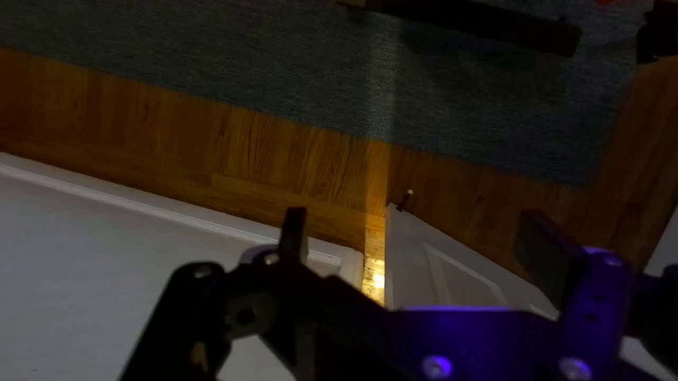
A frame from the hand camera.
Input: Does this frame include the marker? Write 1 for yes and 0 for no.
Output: 0
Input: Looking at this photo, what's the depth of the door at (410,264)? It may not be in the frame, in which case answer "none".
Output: 1.0 m
